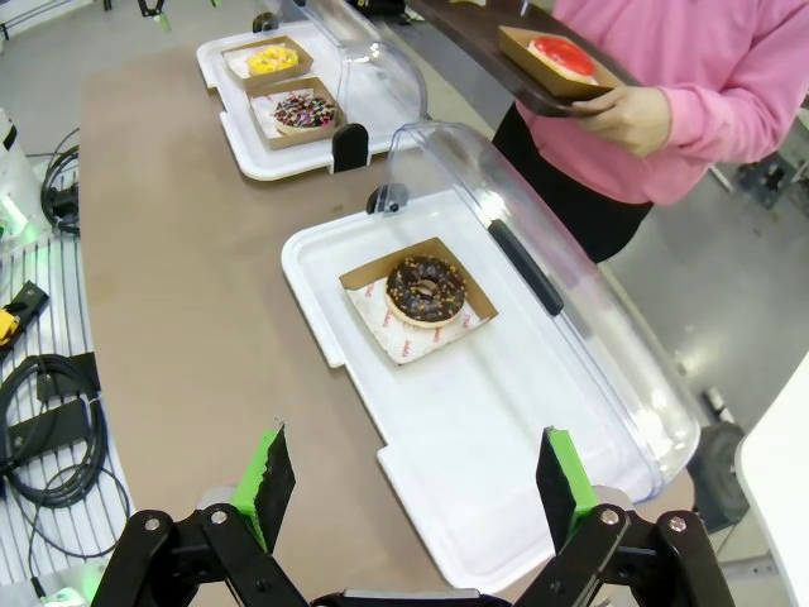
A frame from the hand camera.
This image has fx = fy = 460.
Prompt: For a two-finger grasp, how wide is the chocolate donut near (425, 290), in m? A rough figure will do.
Response: roughly 0.09 metres

